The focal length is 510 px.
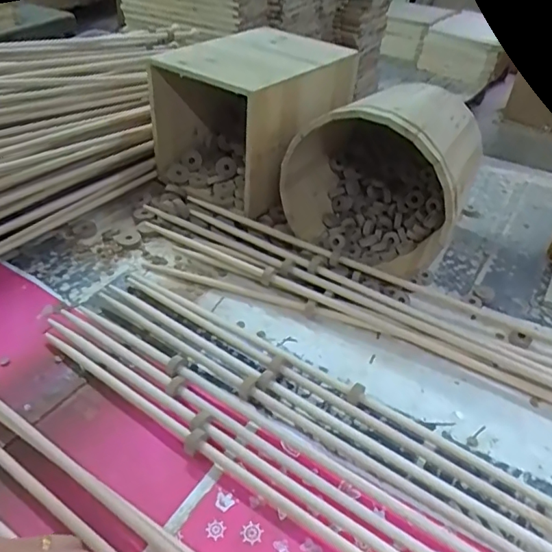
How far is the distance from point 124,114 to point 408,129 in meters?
0.514

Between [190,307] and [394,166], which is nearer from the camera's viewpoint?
[190,307]

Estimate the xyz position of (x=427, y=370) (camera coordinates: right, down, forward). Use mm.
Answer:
(172, 108, 574)

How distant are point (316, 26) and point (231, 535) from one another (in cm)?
143.9

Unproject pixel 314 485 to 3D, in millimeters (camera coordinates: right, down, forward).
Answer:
(36, 196, 473)

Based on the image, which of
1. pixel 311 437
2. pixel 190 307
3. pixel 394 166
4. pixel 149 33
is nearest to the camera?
pixel 311 437

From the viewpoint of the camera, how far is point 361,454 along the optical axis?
0.497m

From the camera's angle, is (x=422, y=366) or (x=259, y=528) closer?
(x=259, y=528)

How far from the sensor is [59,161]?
731mm

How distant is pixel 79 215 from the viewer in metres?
0.760

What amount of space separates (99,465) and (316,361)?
25.1 centimetres

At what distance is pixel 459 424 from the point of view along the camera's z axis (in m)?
0.526

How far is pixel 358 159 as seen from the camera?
29.83 inches

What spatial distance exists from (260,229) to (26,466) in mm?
421

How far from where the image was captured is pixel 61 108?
773mm

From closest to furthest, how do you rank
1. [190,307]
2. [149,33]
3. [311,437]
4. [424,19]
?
[311,437] → [190,307] → [149,33] → [424,19]

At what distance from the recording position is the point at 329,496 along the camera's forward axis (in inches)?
18.35

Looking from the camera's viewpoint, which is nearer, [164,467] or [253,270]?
[164,467]

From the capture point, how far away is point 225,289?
671 mm

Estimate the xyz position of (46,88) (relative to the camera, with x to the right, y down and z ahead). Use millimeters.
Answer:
(-341, -279, 753)

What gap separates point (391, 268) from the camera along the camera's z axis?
0.692 meters

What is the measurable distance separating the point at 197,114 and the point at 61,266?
30.9cm

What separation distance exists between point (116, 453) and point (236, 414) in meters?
0.122
